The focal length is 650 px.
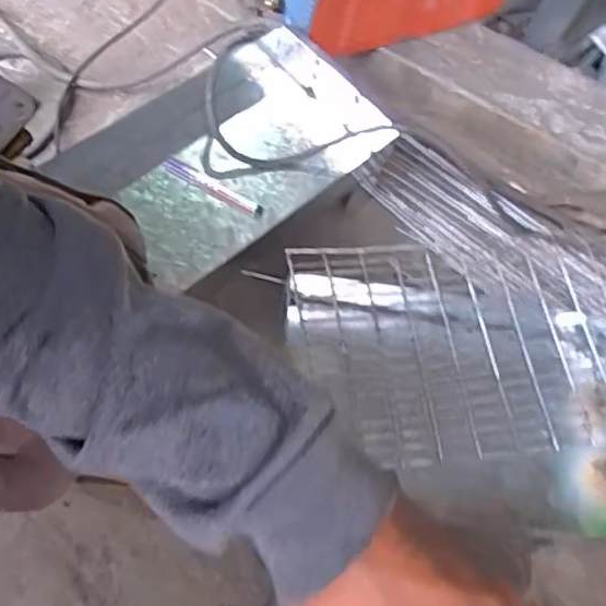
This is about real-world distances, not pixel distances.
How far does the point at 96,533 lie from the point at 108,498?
35 millimetres

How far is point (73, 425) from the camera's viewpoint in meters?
0.255

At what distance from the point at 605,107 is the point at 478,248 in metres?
0.266

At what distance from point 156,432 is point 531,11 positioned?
1569 millimetres

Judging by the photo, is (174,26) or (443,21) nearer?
(443,21)

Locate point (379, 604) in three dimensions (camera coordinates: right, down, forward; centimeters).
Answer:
(2.3, 9.2, 22.1)

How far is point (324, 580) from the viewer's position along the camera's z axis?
8.71 inches

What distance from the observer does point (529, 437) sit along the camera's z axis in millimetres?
652

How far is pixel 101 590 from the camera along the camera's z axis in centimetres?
71.3

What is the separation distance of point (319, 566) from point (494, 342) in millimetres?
507

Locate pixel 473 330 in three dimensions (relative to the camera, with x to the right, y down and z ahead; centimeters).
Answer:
(17.3, 2.3, 68.2)

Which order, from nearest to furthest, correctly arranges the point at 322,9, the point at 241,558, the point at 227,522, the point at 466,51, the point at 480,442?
the point at 227,522, the point at 480,442, the point at 241,558, the point at 322,9, the point at 466,51

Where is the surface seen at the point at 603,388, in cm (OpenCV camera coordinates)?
(30.1, 8.0, 68.8)

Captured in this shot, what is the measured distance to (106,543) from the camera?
71.8cm

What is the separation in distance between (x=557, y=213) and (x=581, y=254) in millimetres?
66

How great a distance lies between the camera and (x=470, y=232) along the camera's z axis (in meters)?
0.934

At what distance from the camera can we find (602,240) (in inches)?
36.83

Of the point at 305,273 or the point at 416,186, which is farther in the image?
the point at 416,186

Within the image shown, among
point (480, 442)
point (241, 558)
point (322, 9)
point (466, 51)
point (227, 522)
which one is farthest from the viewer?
point (466, 51)

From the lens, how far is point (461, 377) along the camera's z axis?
66.1cm

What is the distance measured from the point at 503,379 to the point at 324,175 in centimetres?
32.0

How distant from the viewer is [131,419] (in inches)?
9.13

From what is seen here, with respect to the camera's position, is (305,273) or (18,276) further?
(305,273)
